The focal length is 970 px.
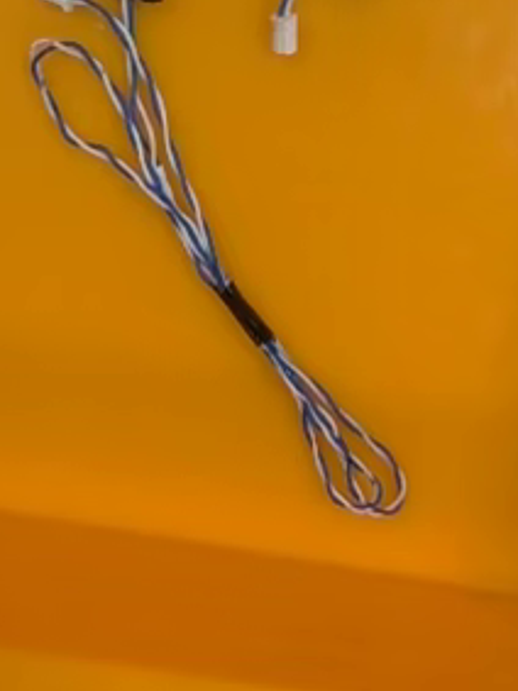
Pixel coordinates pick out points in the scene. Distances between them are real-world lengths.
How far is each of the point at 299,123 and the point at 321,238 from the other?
28 mm

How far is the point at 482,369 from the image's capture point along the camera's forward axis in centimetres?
25.5

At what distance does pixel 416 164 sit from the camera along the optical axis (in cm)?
24.5

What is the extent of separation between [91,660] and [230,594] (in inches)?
1.97

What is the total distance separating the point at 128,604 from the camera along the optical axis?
0.729ft

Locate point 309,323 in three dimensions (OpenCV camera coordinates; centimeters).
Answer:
(1.3, -0.5, 24.9)

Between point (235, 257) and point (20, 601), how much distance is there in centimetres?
9.9

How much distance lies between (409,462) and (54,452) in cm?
9.4

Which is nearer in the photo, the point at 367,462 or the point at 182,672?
the point at 182,672

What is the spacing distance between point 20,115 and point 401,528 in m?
0.144

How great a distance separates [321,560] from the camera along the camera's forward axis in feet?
0.855

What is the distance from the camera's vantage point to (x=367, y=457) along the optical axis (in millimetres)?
256

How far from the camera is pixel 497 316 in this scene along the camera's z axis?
0.253 m

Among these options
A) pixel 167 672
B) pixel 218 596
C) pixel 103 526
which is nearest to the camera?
pixel 167 672

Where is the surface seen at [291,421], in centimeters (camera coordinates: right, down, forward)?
(0.9, 2.0, 25.3)

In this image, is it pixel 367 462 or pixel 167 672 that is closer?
pixel 167 672

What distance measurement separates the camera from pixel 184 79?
23.8cm

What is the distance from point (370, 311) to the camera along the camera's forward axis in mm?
250

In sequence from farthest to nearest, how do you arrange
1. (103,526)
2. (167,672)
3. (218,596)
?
(103,526)
(218,596)
(167,672)

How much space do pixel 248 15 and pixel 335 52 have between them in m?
0.022

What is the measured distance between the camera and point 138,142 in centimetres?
23.7

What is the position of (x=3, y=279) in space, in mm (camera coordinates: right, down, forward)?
(-64, -16, 242)
